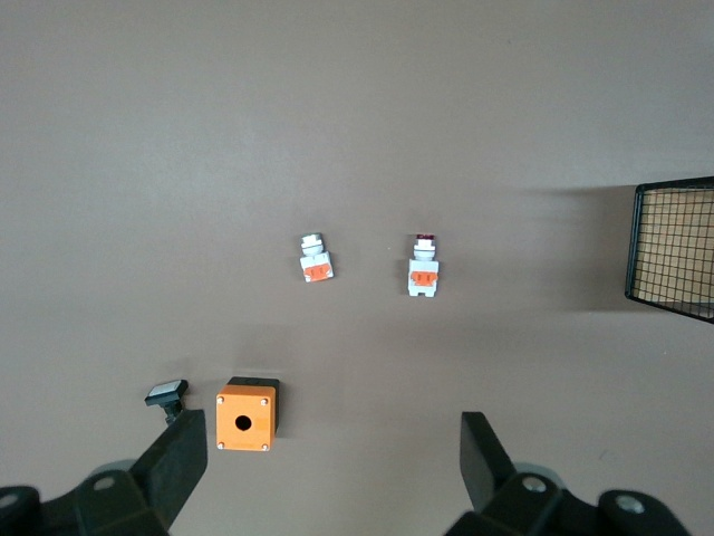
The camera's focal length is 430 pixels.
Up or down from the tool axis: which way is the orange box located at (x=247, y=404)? down
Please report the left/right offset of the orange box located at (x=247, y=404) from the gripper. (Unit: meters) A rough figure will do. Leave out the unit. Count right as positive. -0.14
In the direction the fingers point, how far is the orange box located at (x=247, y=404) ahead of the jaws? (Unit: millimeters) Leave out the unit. 392
